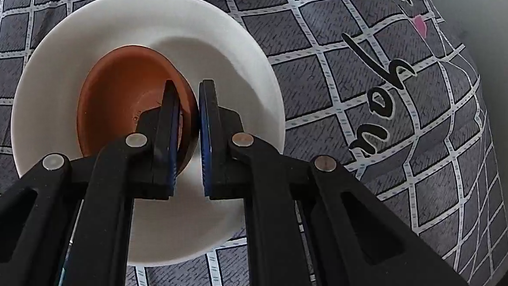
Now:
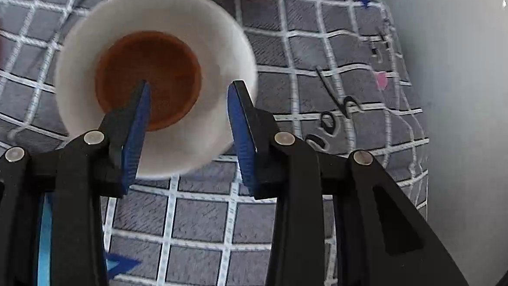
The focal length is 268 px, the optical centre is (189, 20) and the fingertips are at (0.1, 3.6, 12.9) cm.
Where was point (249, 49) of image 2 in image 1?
[252, 39]
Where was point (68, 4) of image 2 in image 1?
[26, 45]
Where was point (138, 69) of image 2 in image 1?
[122, 99]
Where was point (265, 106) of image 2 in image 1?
[295, 105]
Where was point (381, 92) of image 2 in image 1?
[425, 41]
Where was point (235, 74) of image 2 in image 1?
[242, 74]
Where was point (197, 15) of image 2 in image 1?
[173, 14]
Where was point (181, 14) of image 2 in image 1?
[154, 17]
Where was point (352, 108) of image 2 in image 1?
[402, 74]
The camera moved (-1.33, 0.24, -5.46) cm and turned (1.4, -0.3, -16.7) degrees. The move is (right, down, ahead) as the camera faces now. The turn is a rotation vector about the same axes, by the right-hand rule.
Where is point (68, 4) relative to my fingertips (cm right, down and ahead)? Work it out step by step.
Same point in image 1: (26, 45)
Lens distortion: too large to triangulate
Depth ≈ 24.2 cm
Right of the camera ≈ -11.8 cm
Down from the camera ≈ -1.6 cm
From the fingertips = (right, down, depth) - fingertips = (-11.8, -1.6, 24.2) - (0.1, 3.6, 12.9) = (-11.9, -5.2, 11.3) cm
Would closing now pinch that exact spot? no
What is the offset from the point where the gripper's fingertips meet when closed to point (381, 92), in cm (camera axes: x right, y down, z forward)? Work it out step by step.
Same point in image 1: (425, 41)
Lens distortion: too large to triangulate
Depth ≈ 18.3 cm
Right of the camera ≈ 16.7 cm
Down from the camera ≈ 6.3 cm
From the fingertips = (right, down, depth) - fingertips = (16.7, 6.3, 18.3) - (0.1, 3.6, 12.9) = (16.6, 2.7, 5.4) cm
Would closing now pinch that exact spot? no
